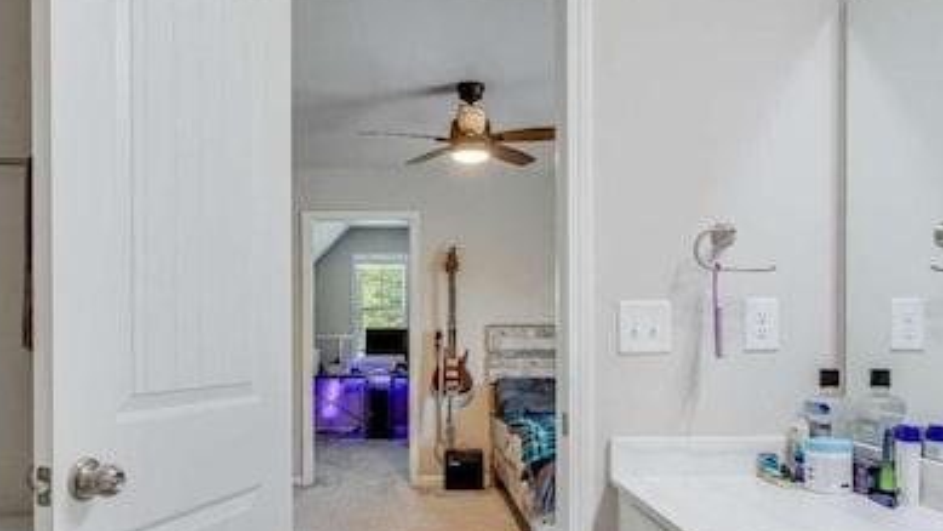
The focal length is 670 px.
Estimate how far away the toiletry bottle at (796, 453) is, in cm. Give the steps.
Endpoints: (799, 417), (791, 481)
Physical size ~ 16.1 cm
Apparent size = sqrt((799 - 791)**2 + (481 - 417)**2) = 64 px
Depth = focal length * physical size / apparent size = 670 * 16.1 / 64 = 168.5 cm
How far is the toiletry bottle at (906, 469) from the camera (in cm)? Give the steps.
Endpoints: (908, 423), (908, 505)
Physical size ~ 17.6 cm
Apparent size = 505 - 423 = 82 px
Depth = focal length * physical size / apparent size = 670 * 17.6 / 82 = 143.8 cm
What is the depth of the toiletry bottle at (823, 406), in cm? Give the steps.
Endpoints: (823, 367), (826, 436)
Physical size ~ 17.4 cm
Apparent size = sqrt((826 - 823)**2 + (436 - 367)**2) = 69 px
Depth = focal length * physical size / apparent size = 670 * 17.4 / 69 = 169.0 cm
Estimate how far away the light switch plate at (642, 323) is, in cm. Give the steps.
Endpoints: (617, 327), (674, 327)
Physical size ~ 14.6 cm
Apparent size = 674 - 617 = 57 px
Depth = focal length * physical size / apparent size = 670 * 14.6 / 57 = 171.6 cm
